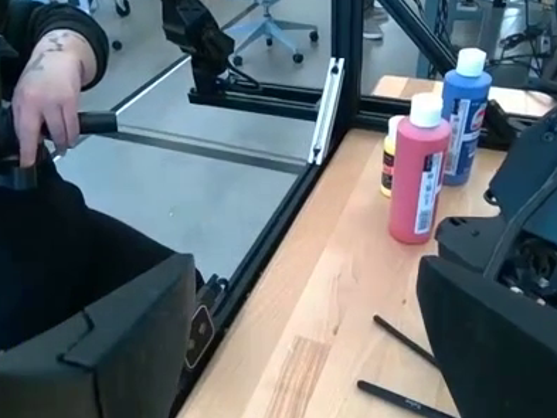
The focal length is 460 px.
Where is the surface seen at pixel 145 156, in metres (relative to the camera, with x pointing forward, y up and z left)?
(2.217, 0.256, 0.649)

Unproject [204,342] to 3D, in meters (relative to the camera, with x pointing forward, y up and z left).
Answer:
(0.402, -0.116, 0.064)

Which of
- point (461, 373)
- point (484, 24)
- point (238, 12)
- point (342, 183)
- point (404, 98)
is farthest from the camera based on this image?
point (238, 12)

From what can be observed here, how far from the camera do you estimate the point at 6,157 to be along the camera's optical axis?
0.386 meters

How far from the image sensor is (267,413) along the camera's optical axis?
37.5 centimetres

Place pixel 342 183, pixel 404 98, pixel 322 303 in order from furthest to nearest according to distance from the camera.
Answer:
1. pixel 404 98
2. pixel 342 183
3. pixel 322 303

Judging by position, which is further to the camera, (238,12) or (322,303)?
(238,12)

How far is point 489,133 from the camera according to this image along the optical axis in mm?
622

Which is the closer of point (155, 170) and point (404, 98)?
point (404, 98)

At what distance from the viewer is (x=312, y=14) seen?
3339 mm

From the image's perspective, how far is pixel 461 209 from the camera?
54.3cm

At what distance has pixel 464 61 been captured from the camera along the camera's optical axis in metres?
0.492

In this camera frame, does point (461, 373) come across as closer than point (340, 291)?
Yes

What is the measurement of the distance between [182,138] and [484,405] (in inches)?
91.79

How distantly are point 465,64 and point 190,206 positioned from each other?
1.525m

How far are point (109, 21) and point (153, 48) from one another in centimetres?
52.4

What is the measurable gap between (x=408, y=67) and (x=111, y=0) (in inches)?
97.70

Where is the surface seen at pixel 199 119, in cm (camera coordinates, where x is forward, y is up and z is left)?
(245.0, 48.1, 42.7)

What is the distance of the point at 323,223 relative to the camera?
0.543m

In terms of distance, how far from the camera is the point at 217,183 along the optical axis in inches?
78.66

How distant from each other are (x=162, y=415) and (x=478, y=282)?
0.065m

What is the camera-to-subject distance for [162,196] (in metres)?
1.969

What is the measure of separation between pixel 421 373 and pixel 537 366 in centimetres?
35.3
